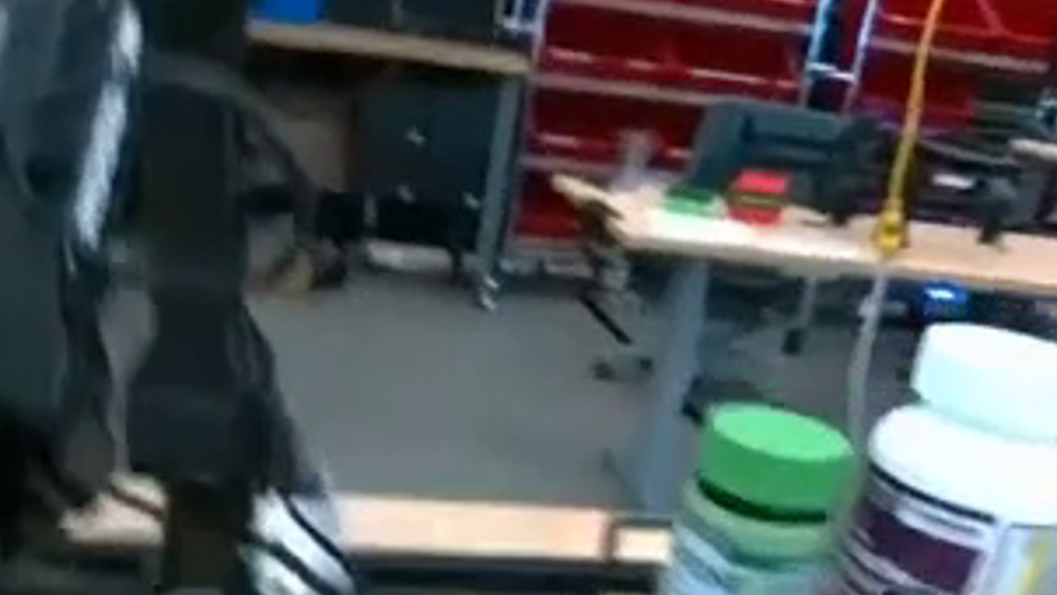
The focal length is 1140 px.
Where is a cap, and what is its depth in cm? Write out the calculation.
Pixel: (771, 453)
Edge pixels: (701, 437), (852, 480)
Size in the image = √((852 − 701)² + (480 − 437)²) = 157 px
Actual size ≈ 4.7 cm
Depth = focal length × actual size ÷ size in the image = 1140 × 4.7 ÷ 157 = 34.1 cm
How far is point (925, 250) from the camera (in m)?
2.633
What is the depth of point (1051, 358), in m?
0.342
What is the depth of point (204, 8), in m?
0.464
